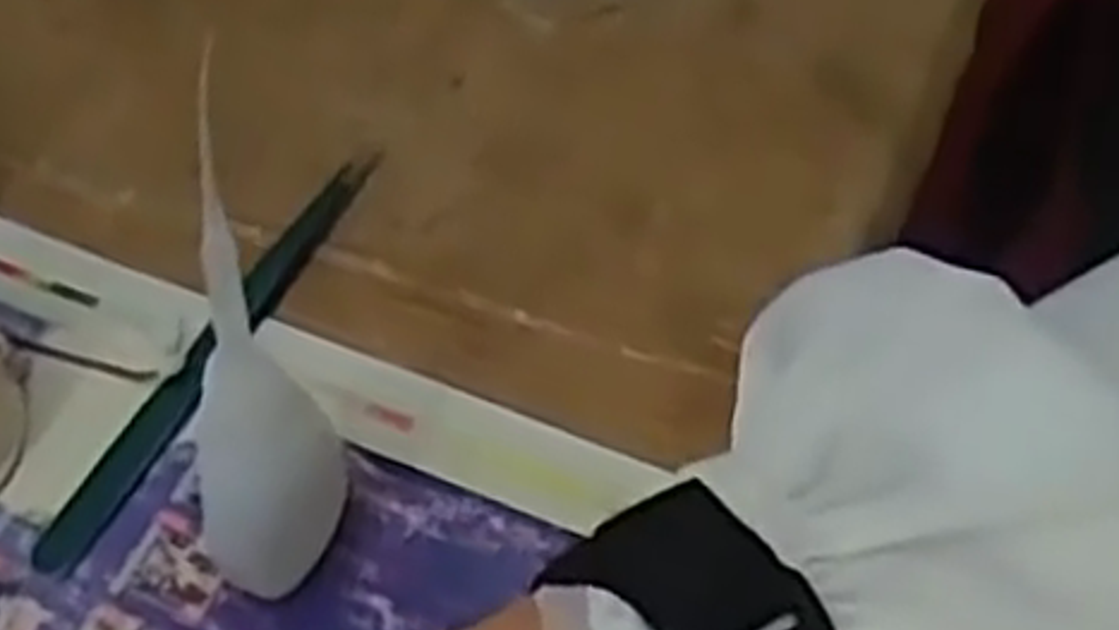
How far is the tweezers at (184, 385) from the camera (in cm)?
37.1
